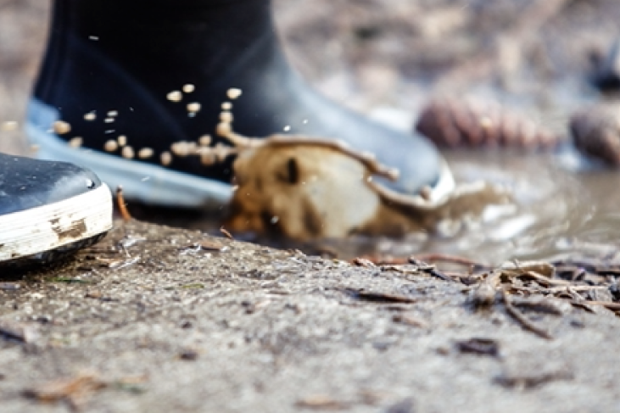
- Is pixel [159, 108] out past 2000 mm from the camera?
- no
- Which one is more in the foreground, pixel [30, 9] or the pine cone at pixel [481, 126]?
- the pine cone at pixel [481, 126]
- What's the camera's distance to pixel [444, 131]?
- approximately 893 mm
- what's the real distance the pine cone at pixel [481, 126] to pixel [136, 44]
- approximately 240 mm
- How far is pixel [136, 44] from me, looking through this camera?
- approximately 748 mm
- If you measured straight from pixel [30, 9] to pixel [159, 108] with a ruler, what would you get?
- approximately 368 mm
